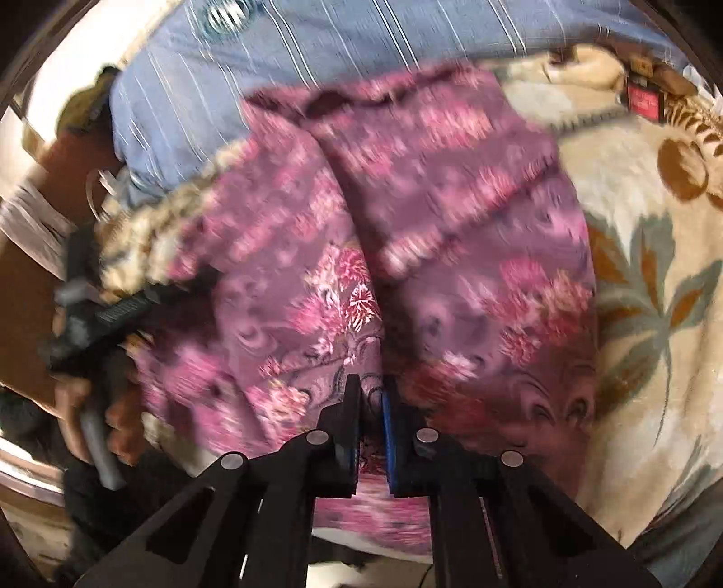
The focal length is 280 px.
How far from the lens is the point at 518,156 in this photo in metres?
0.13

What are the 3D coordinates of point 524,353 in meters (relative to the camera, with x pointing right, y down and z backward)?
(0.073, 0.021, -0.112)

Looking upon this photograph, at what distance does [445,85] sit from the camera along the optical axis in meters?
0.22

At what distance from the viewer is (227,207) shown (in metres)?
0.24

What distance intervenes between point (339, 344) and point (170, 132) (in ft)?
2.00

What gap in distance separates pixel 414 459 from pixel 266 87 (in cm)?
46.1

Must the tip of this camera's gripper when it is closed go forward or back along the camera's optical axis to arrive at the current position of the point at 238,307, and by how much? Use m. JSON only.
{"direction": "forward", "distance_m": 0.049}

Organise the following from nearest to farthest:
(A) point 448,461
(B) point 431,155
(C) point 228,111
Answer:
(A) point 448,461 → (B) point 431,155 → (C) point 228,111

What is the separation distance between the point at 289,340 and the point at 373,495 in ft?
0.31

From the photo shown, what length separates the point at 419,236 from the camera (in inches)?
6.08

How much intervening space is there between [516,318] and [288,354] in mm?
120

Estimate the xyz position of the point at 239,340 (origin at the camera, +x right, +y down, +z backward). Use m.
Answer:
(-0.081, 0.020, -0.164)

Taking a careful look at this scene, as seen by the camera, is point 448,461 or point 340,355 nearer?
point 448,461

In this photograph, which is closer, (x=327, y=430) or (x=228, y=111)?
(x=327, y=430)

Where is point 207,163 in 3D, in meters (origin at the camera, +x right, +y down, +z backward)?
(-0.311, -0.285, -0.426)

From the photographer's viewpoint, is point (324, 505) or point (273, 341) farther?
point (273, 341)

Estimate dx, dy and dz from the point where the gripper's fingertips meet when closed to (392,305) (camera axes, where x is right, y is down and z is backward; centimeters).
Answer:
(1.3, -3.9, -2.0)

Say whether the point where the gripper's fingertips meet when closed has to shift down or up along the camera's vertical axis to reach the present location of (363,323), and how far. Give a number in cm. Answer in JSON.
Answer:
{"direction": "up", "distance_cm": 3.0}

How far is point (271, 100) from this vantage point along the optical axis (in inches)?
11.76

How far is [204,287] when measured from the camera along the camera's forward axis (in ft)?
0.65

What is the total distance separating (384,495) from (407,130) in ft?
0.87

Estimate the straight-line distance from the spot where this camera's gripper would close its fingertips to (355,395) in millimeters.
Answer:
33

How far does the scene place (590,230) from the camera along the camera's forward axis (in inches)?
4.54

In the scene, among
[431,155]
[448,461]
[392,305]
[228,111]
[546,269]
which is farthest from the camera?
[228,111]

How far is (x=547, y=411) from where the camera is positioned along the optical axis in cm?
10.0

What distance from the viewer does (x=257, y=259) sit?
0.630 feet

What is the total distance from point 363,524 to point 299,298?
0.427ft
